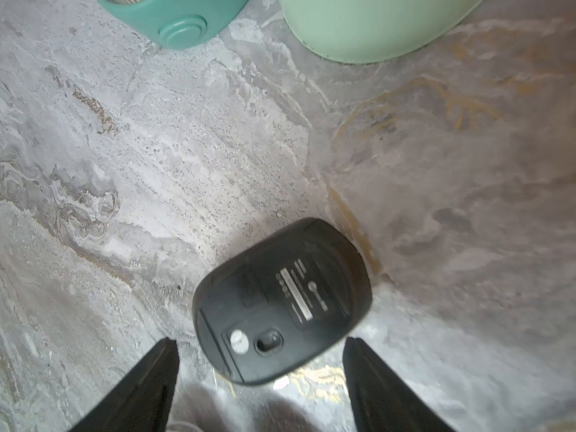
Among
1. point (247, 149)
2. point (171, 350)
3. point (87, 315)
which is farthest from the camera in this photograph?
point (87, 315)

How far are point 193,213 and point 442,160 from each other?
138 mm

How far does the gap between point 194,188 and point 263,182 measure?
0.164ft

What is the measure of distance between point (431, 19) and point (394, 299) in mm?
110

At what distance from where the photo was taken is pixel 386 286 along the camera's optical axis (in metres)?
0.122

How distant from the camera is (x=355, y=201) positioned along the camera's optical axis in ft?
0.405

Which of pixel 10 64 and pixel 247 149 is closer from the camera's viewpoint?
pixel 247 149

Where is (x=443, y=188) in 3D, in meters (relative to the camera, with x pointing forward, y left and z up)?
(0.112, -0.066, 0.011)

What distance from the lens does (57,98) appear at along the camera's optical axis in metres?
0.196

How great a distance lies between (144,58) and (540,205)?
0.753 feet

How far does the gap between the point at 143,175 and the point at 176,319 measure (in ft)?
0.330

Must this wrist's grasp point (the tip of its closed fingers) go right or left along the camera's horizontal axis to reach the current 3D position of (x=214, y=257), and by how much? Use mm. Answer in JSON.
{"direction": "left", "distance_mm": 39}

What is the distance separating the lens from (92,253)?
0.633 feet

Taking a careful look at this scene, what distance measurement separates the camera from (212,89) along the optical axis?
145mm

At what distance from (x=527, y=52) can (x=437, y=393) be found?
0.135m

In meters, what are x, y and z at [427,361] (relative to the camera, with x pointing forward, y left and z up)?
(0.119, -0.063, -0.062)

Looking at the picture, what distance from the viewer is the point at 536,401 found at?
0.354 ft

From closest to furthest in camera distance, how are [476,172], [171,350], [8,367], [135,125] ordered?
[171,350]
[476,172]
[135,125]
[8,367]

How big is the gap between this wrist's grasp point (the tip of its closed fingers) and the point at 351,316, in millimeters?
38

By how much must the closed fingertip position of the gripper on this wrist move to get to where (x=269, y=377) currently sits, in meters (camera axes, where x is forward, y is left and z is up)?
(0.012, -0.001, -0.017)

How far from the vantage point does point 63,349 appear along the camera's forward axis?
0.217m

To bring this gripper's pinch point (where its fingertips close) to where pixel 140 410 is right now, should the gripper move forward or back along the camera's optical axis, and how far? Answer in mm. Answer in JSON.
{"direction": "back", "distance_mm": 31}

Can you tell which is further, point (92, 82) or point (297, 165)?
point (92, 82)

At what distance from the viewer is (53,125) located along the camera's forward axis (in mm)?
201

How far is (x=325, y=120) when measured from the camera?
125 millimetres

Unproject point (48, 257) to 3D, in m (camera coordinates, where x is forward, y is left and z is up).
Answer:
(0.216, 0.239, -0.039)

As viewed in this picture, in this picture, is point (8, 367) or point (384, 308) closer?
point (384, 308)
